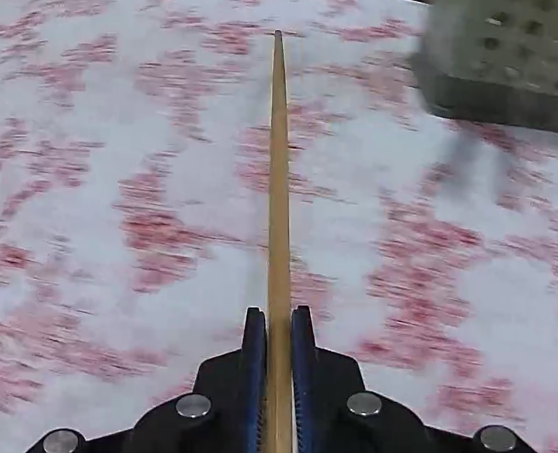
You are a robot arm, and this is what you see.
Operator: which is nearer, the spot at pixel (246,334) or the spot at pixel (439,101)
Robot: The spot at pixel (246,334) is nearer.
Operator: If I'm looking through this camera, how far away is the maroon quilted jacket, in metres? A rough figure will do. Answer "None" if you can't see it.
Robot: None
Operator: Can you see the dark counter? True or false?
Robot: false
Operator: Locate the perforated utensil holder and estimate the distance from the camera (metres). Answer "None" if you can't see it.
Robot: (553,3), 0.15m
